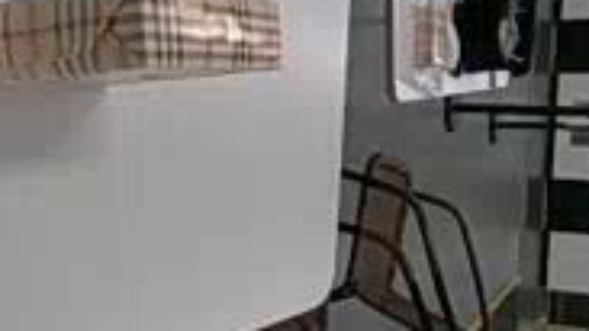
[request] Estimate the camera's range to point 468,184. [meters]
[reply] 5.853
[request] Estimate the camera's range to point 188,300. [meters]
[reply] 0.450
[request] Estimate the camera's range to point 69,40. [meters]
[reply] 0.240
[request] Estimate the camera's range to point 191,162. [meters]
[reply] 0.444
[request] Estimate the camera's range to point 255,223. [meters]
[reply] 0.527
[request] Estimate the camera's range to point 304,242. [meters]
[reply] 0.605
